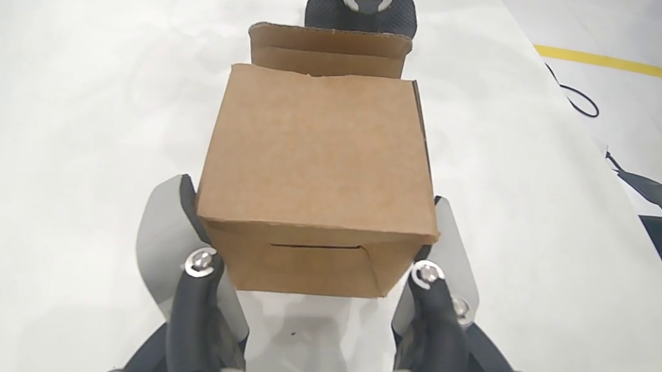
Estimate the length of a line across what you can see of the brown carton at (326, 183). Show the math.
Real span ≈ 7.6 cm
Edges: (202, 173), (432, 192)
Span in the image = sqrt((432 - 202)^2 + (192 - 173)^2) = 231 px
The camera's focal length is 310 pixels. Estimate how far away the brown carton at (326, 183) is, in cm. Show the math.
Distance from the camera = focal length * real span / span in the image = 310 * 7.6 / 231 = 10.2 cm
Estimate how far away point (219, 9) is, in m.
0.294
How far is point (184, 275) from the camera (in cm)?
7.9
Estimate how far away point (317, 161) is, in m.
0.103
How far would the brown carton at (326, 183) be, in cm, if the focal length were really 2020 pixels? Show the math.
Distance from the camera = focal length * real span / span in the image = 2020 * 7.6 / 231 = 66.5 cm
